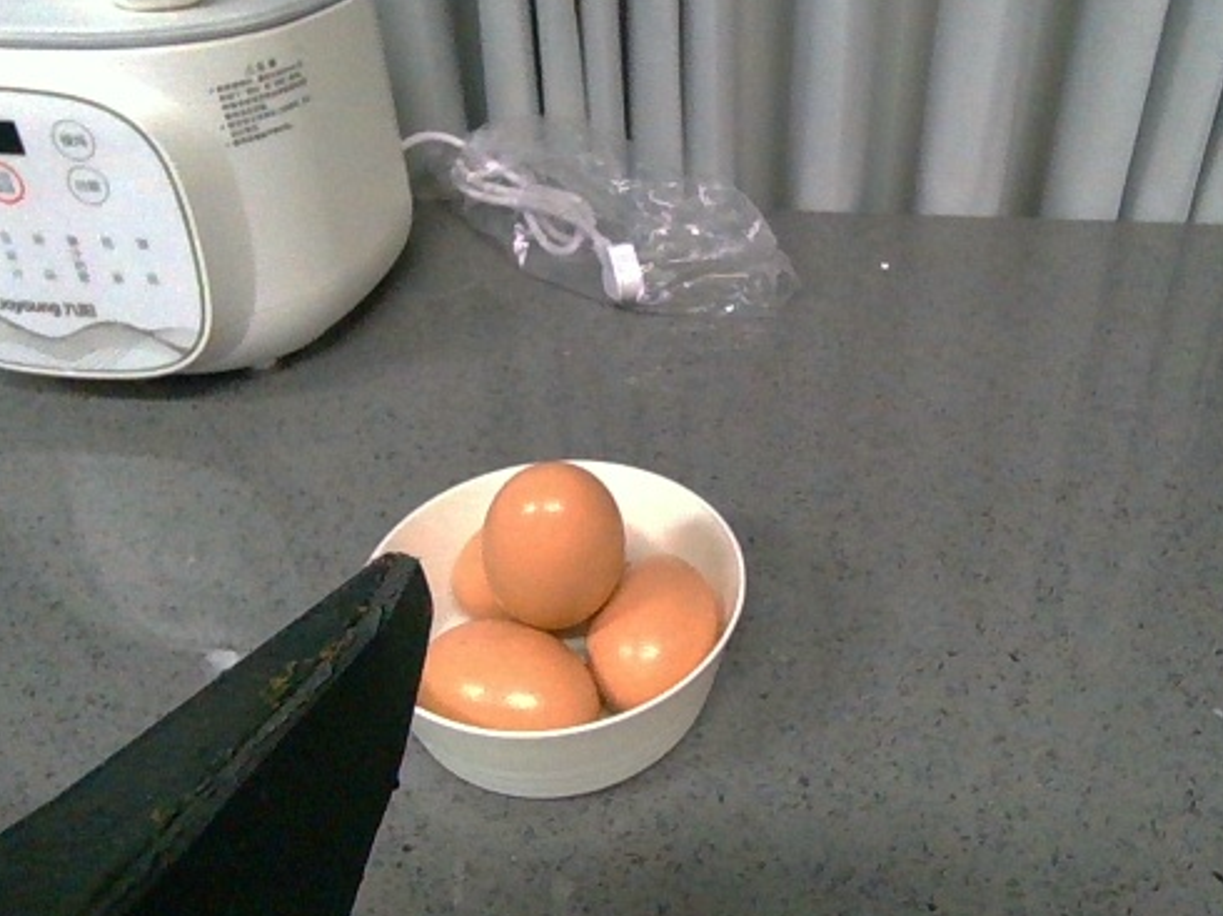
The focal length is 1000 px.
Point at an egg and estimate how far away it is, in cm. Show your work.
Position in the image: (552, 525)
Endpoints: (552, 462), (552, 630)
Size in pixels = 630 − 462 = 168 px
Real size ≈ 5.1 cm
Distance from the camera = focal length × real size ÷ size in pixels = 1000 × 5.1 ÷ 168 = 30.4 cm
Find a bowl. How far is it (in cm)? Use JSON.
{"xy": [670, 520], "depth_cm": 34.8}
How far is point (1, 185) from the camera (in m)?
0.404
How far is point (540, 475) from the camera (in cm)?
29.7
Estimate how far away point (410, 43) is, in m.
0.622
